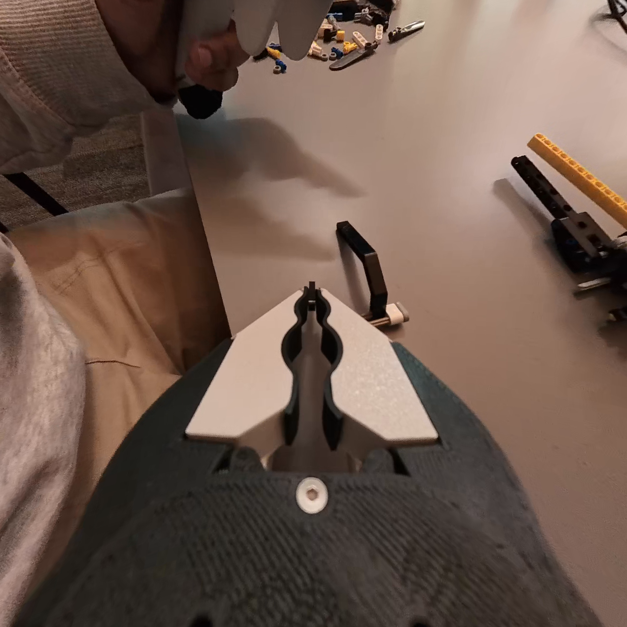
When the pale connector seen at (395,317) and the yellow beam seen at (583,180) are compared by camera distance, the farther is the yellow beam.
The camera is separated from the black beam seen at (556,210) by 195 mm.
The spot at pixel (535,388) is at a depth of 157 mm.
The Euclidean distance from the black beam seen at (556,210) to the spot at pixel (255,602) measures 273 mm.
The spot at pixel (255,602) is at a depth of 38 mm.
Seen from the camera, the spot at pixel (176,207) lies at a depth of 271 mm.
